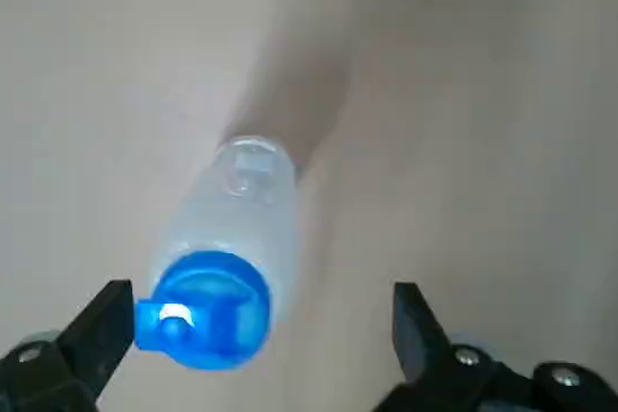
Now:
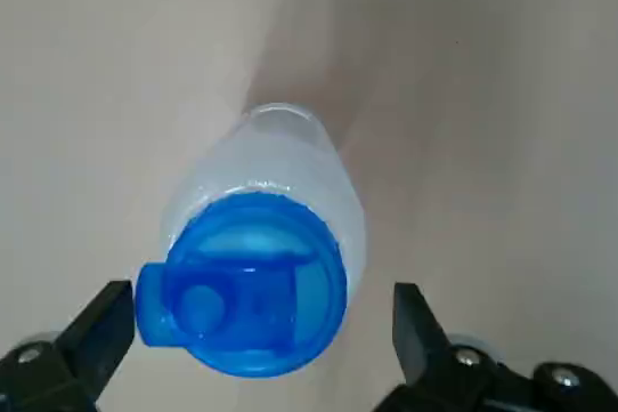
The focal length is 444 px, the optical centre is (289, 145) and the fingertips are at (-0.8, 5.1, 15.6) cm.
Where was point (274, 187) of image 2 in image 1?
[227, 247]
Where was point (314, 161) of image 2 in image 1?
[262, 219]
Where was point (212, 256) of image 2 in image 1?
[183, 297]
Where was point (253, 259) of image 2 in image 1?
[210, 299]
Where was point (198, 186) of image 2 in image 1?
[176, 237]
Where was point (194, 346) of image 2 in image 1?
[171, 351]
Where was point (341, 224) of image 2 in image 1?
[275, 272]
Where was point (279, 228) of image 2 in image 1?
[229, 280]
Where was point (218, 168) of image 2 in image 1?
[191, 224]
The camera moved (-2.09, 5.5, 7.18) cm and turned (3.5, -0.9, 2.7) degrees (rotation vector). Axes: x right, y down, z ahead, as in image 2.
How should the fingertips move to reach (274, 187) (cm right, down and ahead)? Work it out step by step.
Match in image 1: (227, 247)
Lens distortion: small
With the camera's turn undone = (227, 247) rotated by (-3.5, 0.9, -2.7) degrees = (239, 278)
Parallax in y = 278 − 187 = 91 px
Pixels from centre = 278 − 145 = 133 px
Depth = (focal length × move down − pixels from centre × move ahead) / parallax = (444 × 5.5 − 133 × 7.18) / 91 = (2442 − 954.94) / 91 = 1487.06 / 91 = 16.3 cm
Right of the camera = (x − centre x) × depth / focal length = (274 − 289) × 16.3 / 444 = -0.6 cm
Down from the camera = (y − centre y) × depth / focal length = (187 − 145) × 16.3 / 444 = 1.5 cm
Offset = (right, down, depth) − fingertips = (-0.6, 1.5, 16.3) − (-0.8, 5.1, 15.6) = (0.2, -3.6, 0.7) cm
Would closing now pinch that exact spot? no
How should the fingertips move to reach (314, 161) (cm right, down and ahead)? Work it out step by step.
Match in image 1: (262, 219)
Lens distortion: small
With the camera's turn undone = (262, 219) rotated by (-3.5, 0.9, -2.7) degrees = (273, 248)
Parallax in y = 248 − 161 = 87 px
Pixels from centre = 248 − 145 = 103 px
Depth = (focal length × move down − pixels from centre × move ahead) / parallax = (444 × 5.5 − 103 × 7.18) / 87 = (2442 − 739.54) / 87 = 1702.46 / 87 = 19.6 cm
Right of the camera = (x − centre x) × depth / focal length = (314 − 289) × 19.6 / 444 = 1.1 cm
Down from the camera = (y − centre y) × depth / focal length = (161 − 145) × 19.6 / 444 = 0.7 cm
Offset = (right, down, depth) − fingertips = (1.1, 0.7, 19.6) − (-0.8, 5.1, 15.6) = (1.9, -4.4, 4.0) cm
Would closing now pinch that exact spot? no
